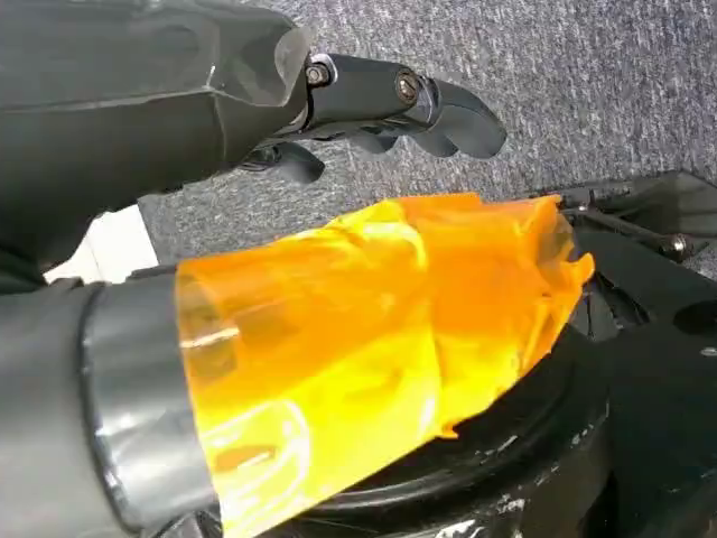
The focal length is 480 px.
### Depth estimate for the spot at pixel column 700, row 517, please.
116 mm

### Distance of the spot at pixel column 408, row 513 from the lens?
87 mm

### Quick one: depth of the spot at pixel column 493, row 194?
635 mm

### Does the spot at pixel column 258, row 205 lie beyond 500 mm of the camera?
yep

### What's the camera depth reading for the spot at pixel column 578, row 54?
533 mm

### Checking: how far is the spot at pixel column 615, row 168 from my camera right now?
542 mm

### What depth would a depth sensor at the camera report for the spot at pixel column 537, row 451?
94 mm

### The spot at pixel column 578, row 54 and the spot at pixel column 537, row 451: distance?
564 mm

